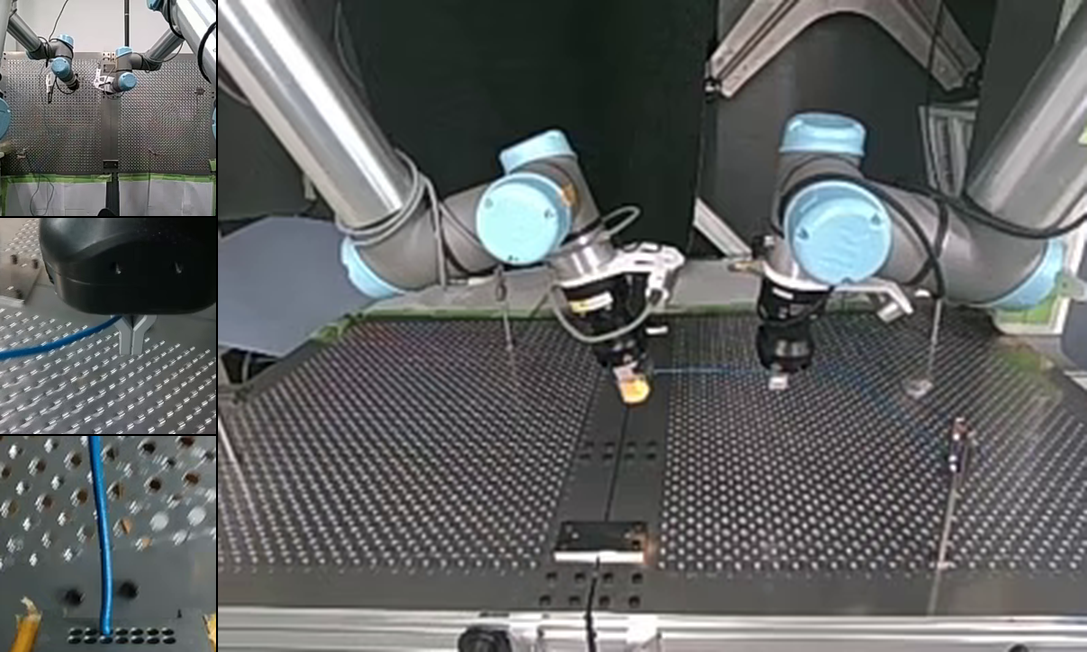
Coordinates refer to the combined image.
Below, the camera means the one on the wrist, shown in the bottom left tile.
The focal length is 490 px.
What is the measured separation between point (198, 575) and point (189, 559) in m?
0.01

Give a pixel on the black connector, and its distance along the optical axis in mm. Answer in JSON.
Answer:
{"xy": [122, 646], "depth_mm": 112}

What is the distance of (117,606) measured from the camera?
266mm

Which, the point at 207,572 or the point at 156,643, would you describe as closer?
the point at 156,643

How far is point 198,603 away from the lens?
26.1 centimetres

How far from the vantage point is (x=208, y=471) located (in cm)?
25.6

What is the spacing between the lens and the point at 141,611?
0.27 meters

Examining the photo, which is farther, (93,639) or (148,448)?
(148,448)

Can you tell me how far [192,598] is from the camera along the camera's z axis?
26.1 centimetres

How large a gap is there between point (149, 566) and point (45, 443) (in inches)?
3.40

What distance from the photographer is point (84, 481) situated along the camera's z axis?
265 mm

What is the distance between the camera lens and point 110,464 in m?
0.26

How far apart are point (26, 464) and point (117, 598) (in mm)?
87

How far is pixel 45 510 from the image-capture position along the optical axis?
0.880 feet

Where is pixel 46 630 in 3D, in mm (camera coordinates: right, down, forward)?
(-15, 21, 120)

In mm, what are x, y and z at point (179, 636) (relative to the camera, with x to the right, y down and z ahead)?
(17, 22, 115)

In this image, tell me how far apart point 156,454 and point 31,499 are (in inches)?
2.78
